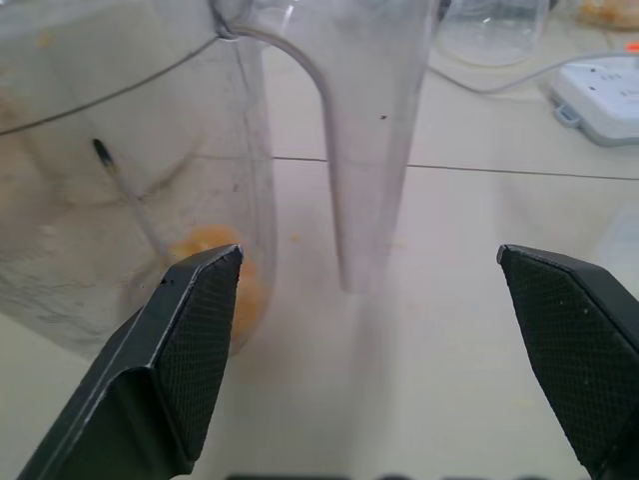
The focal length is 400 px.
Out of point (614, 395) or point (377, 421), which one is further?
point (377, 421)

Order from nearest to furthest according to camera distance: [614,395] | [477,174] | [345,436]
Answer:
1. [614,395]
2. [345,436]
3. [477,174]

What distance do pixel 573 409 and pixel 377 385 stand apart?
11.4cm

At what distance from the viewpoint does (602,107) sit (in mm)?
292

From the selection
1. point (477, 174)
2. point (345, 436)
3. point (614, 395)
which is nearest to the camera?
point (614, 395)

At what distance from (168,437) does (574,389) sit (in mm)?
70

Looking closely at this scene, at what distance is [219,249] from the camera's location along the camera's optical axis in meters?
0.094

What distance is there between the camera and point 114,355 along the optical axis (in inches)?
2.32

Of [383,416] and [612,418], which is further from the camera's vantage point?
[383,416]

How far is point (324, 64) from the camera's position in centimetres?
9.3

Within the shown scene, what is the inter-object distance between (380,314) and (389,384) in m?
0.035

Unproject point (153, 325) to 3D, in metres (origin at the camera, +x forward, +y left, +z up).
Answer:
(0.063, 0.026, -0.014)

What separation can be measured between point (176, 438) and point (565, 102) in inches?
14.30

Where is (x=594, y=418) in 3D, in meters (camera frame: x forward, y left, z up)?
(0.065, -0.047, -0.030)

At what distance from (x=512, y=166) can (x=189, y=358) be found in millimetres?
276

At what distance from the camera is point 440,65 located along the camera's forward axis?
1.217 ft

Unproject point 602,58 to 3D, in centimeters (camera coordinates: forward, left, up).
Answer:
(32.5, -24.0, 15.0)

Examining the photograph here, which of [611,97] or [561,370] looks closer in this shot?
[561,370]

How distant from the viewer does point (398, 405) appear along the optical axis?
0.171 metres

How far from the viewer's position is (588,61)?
12.71 inches

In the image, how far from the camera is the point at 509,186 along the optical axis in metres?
0.265

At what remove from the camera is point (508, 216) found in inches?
9.68
